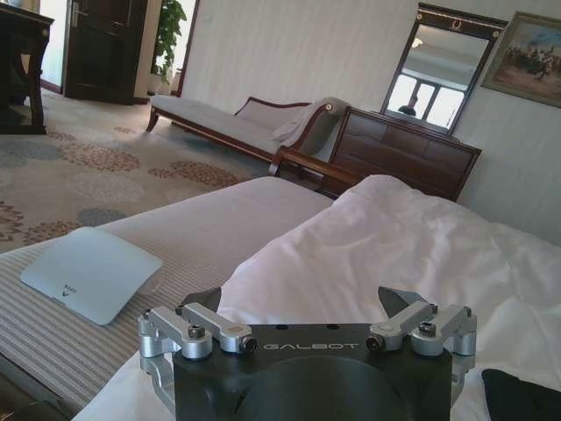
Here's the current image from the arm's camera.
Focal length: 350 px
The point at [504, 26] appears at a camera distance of 2.82 m.
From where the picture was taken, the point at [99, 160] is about 2.40 m away.
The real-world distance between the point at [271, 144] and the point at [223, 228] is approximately 2.17 m.
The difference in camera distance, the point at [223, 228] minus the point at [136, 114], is -3.00 m.
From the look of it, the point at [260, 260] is 0.49 m from the camera.
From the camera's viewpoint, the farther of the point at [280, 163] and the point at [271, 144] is the point at [271, 144].
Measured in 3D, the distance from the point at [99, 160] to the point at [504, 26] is 3.34 m.
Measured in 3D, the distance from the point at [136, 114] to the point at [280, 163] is 2.94 m.
